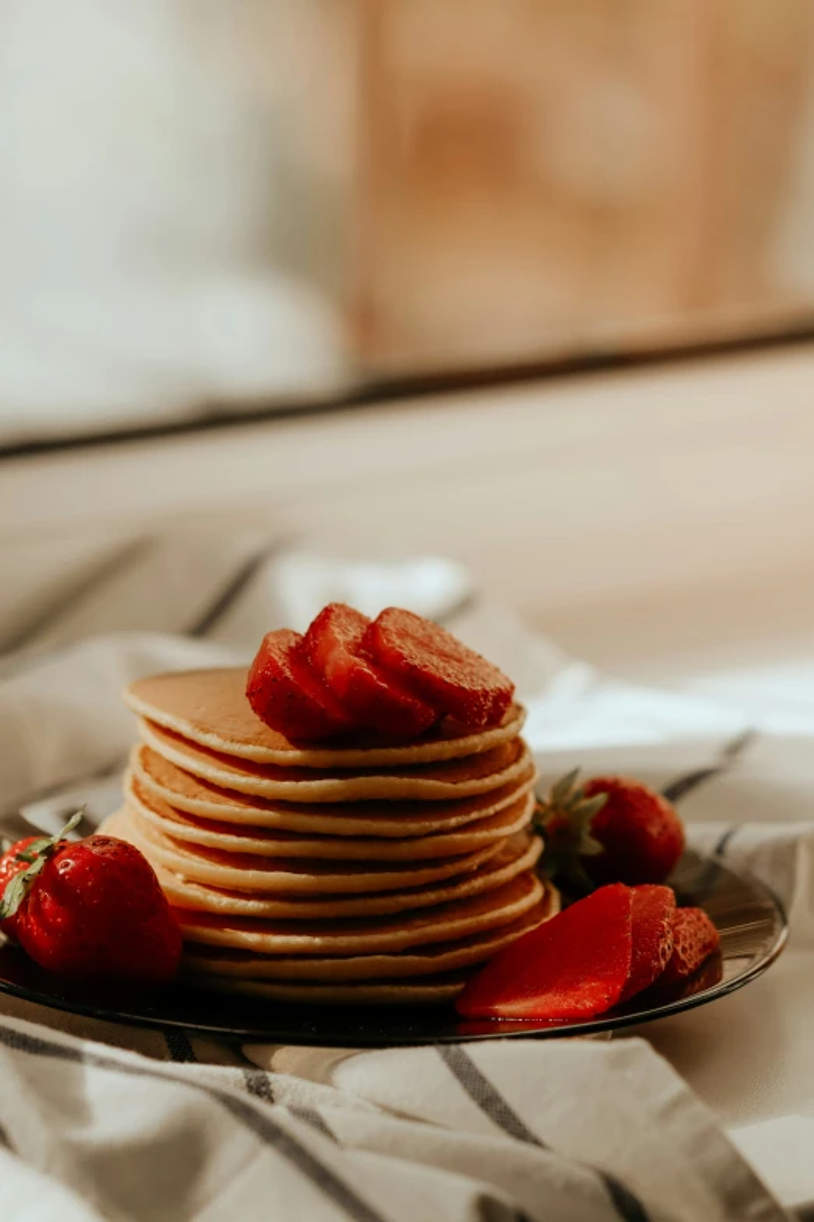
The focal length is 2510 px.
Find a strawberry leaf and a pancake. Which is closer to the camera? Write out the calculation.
Strawberry leaf: pixel (569, 832), depth ≈ 70.3 cm
Pancake: pixel (325, 841), depth ≈ 62.4 cm
Compare the depths: 62.4 < 70.3
Closer: pancake
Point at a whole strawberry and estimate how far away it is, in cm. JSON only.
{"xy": [610, 832], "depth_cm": 70.4}
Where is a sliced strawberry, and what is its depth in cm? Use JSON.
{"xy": [560, 965], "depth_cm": 62.3}
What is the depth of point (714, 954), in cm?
65.5
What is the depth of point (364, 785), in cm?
62.3
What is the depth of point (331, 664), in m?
0.624
